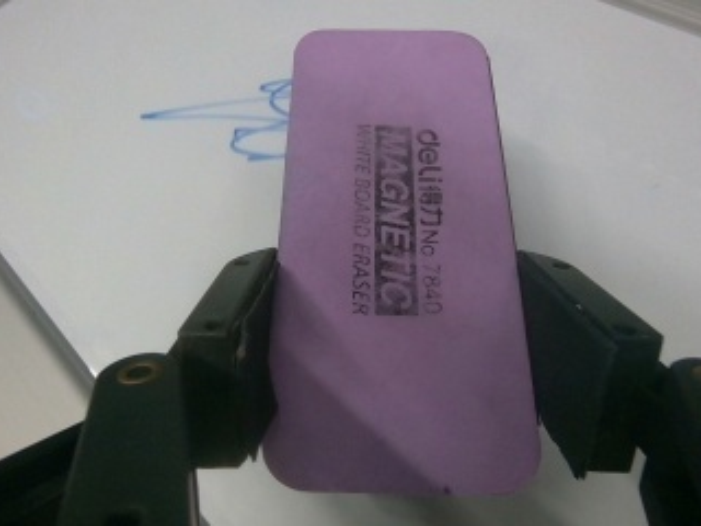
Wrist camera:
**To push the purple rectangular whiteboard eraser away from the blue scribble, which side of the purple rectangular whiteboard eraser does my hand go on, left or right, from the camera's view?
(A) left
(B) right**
(A)

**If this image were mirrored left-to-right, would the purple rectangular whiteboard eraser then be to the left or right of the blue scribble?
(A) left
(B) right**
(A)

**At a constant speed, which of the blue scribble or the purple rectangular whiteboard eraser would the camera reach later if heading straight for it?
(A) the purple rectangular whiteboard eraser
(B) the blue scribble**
(B)

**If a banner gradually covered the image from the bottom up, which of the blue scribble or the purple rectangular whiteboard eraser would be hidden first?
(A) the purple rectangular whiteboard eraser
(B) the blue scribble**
(A)

